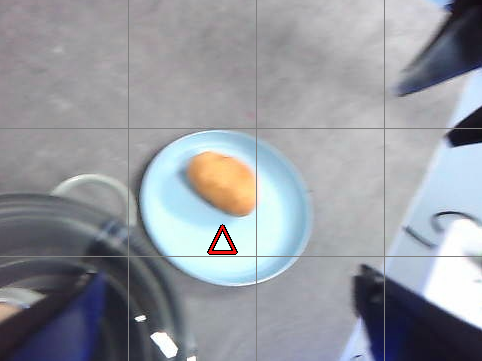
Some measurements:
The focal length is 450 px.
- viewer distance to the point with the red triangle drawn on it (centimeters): 52.3
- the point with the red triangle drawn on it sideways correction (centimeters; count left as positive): 0.8
